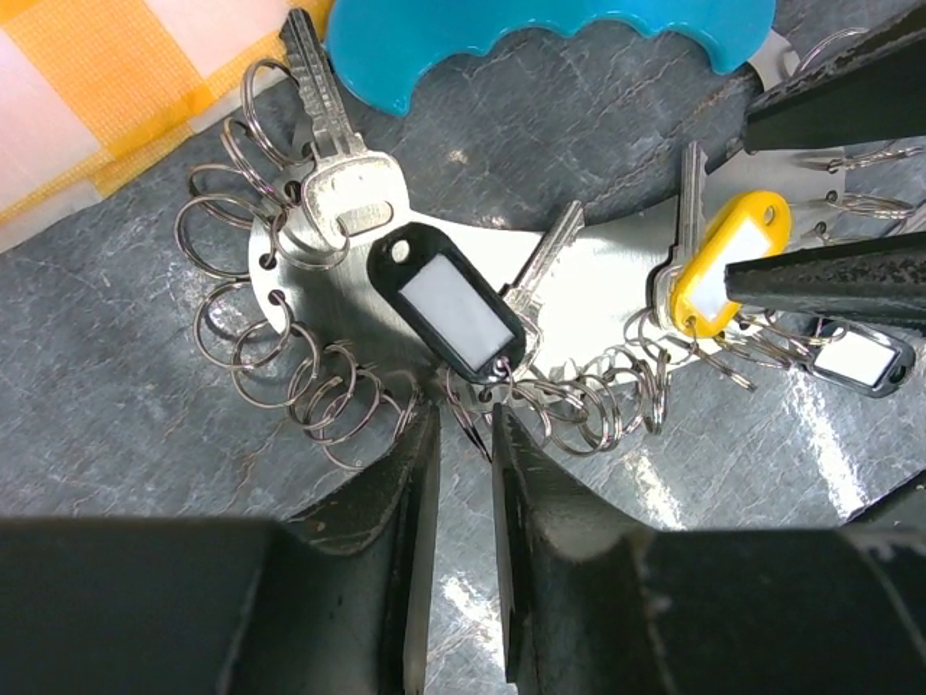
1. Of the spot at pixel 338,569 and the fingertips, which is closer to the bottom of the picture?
the spot at pixel 338,569
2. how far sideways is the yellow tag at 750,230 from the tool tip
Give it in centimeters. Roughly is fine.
right: 8cm
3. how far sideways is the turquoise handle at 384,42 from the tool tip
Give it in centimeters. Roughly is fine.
left: 2cm
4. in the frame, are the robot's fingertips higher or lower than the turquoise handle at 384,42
lower
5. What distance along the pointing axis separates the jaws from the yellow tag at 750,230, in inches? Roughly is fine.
2in
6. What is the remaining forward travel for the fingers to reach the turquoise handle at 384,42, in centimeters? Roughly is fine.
5cm
